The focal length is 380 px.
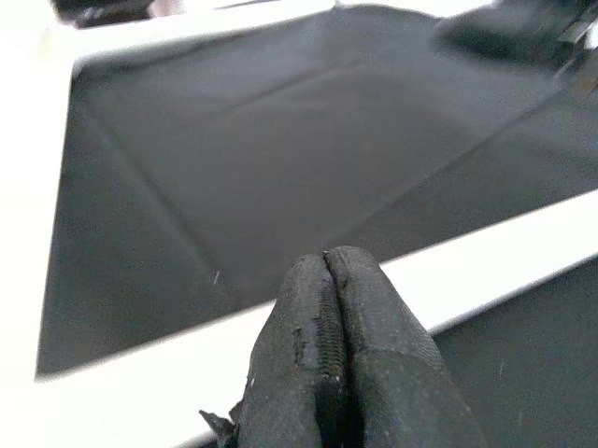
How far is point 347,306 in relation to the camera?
72 mm

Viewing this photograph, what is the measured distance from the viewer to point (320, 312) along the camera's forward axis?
0.228 ft

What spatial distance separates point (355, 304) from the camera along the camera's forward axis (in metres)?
0.072

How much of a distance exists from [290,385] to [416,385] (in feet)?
0.063

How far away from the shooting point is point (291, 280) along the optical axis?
8.0 centimetres

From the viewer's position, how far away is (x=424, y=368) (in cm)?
6.1

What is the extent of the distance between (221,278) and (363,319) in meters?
0.199

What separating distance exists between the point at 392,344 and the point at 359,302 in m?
0.011

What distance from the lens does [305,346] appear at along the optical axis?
62 millimetres

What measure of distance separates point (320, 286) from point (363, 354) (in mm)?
18

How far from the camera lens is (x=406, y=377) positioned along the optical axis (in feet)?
0.193

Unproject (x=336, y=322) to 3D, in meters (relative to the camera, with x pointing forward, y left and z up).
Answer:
(0.069, -0.006, -0.018)

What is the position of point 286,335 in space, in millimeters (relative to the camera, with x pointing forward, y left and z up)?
(66, 3, -19)

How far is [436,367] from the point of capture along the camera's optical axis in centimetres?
6.2

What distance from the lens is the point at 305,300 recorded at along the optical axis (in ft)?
0.236

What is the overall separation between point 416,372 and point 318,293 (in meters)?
0.023

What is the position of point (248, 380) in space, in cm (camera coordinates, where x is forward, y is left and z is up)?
(6.6, 0.9, -2.7)
